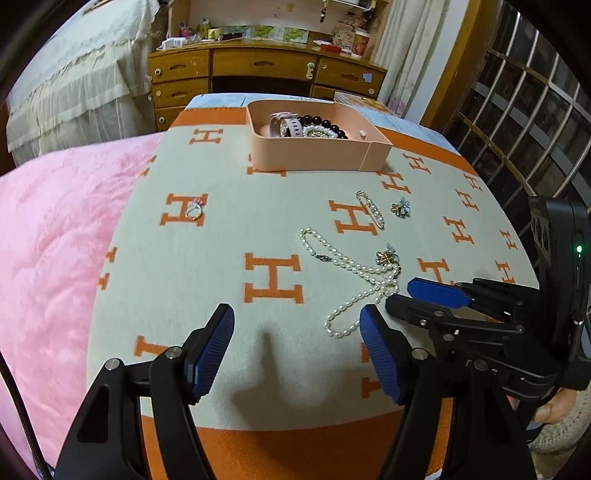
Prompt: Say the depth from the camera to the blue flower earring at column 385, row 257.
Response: About 0.207 metres from the camera.

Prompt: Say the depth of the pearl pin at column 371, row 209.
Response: About 0.245 metres from the camera.

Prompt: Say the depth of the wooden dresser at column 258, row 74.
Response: About 0.824 metres from the camera.

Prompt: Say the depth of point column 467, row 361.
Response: About 0.081 metres from the camera.

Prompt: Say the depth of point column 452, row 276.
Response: About 0.213 metres from the camera.

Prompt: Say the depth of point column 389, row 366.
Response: About 0.074 metres from the camera.

